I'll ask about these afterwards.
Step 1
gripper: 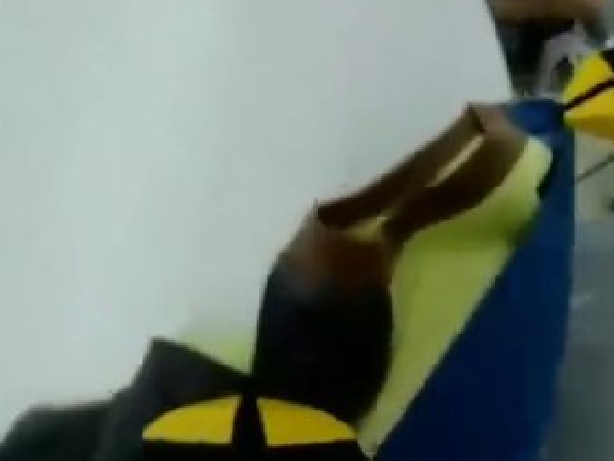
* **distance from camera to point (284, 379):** 12.8 centimetres
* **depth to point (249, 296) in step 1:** 18.6 centimetres
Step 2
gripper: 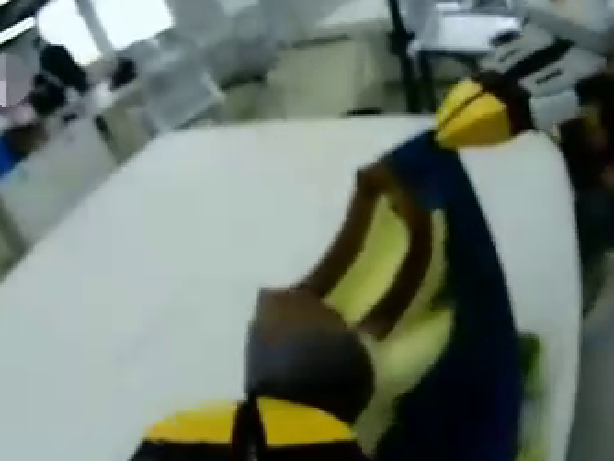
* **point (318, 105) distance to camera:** 301.1 centimetres
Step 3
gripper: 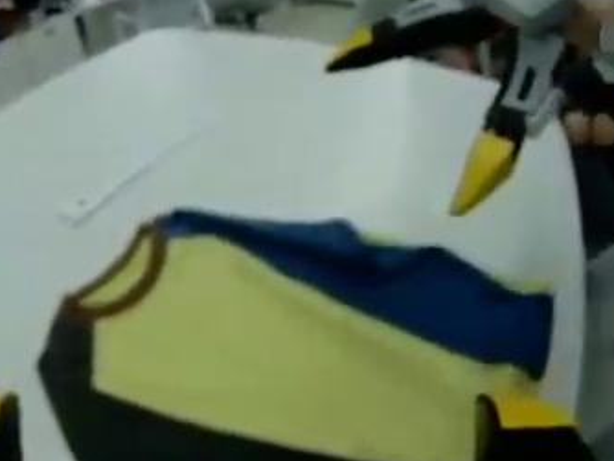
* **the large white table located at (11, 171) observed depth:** 51.0 centimetres
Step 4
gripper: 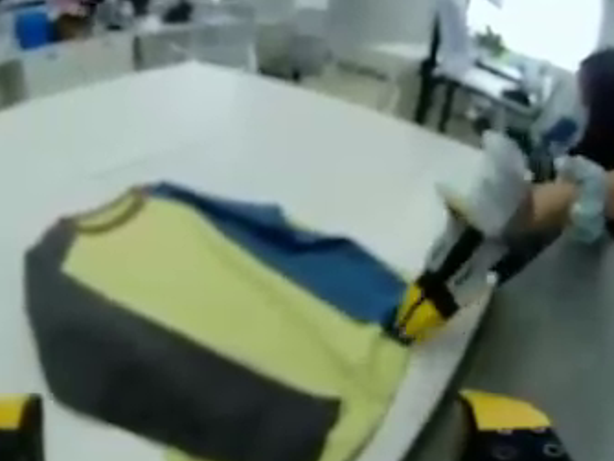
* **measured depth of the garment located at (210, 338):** 34.0 centimetres
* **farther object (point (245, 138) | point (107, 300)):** point (245, 138)
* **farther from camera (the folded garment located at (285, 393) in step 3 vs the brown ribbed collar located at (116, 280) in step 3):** the brown ribbed collar
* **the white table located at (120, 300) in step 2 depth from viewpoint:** 62.2 centimetres
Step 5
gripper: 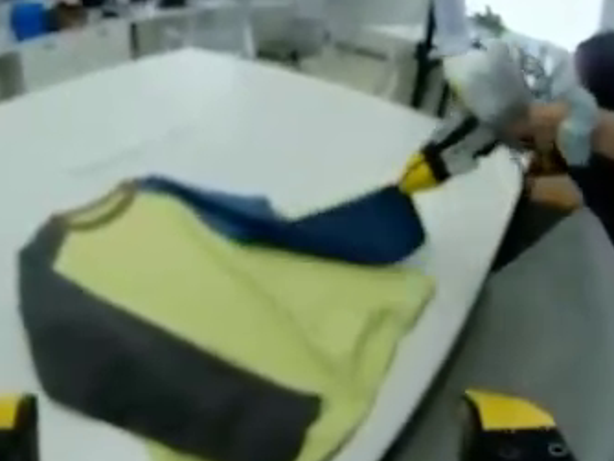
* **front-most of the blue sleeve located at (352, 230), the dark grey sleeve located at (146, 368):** the dark grey sleeve
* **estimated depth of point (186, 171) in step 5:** 58.3 centimetres
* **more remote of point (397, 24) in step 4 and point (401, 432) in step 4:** point (397, 24) in step 4
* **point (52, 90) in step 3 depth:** 75.9 centimetres
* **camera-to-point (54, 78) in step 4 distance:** 189.6 centimetres
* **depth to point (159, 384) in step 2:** 46.4 centimetres
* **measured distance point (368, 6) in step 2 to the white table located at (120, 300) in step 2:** 240.7 centimetres
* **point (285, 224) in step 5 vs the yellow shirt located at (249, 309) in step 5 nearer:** the yellow shirt located at (249, 309) in step 5
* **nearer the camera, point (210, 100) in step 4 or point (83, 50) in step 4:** point (210, 100) in step 4
